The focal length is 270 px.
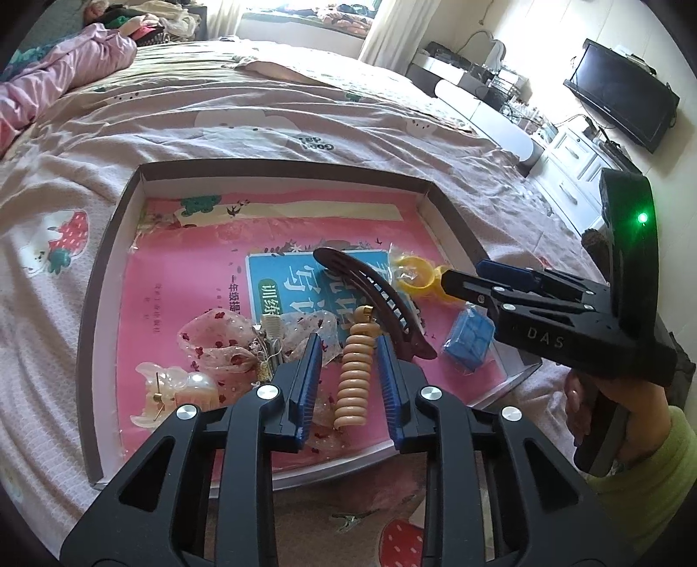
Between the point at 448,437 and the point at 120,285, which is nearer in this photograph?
the point at 448,437

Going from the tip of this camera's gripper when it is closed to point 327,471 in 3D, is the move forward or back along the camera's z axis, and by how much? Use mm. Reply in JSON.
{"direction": "back", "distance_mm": 37}

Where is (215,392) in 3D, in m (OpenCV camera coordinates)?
(-0.060, 0.052, 0.104)

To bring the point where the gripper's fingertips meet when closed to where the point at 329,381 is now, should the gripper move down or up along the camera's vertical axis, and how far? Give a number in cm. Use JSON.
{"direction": "down", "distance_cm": 2.5}

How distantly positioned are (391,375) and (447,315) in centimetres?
14.4

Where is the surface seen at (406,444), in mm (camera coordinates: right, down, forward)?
(16, 46, 64)

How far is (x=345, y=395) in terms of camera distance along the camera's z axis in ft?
0.439

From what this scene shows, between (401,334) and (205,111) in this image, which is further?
(205,111)

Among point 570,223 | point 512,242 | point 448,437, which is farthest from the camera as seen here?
point 570,223

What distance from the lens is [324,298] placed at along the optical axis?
0.184m

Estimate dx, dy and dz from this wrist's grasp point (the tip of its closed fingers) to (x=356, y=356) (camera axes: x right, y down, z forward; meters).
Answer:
(0.005, 0.010, 0.018)

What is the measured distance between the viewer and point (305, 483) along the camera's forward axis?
8.6 centimetres

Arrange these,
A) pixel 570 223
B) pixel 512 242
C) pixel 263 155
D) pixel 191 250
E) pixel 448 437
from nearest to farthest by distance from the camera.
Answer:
pixel 448 437, pixel 191 250, pixel 263 155, pixel 512 242, pixel 570 223

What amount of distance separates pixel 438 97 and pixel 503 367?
229.8 centimetres

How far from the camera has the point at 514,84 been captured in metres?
1.320

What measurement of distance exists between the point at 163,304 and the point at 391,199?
237 millimetres

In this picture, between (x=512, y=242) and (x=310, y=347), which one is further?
(x=512, y=242)

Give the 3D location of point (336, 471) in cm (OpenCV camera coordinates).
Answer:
(-0.5, 8.3, 9.4)

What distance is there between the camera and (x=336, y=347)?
14.9cm

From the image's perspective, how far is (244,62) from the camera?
513mm

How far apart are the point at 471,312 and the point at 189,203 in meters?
0.247

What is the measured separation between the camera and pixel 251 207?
0.705ft

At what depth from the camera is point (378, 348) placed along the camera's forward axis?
4.24 inches

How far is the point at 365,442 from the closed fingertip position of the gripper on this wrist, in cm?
6.0

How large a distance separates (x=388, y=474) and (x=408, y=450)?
6.0cm

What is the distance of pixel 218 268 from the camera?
171mm

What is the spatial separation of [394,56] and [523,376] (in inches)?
109.91
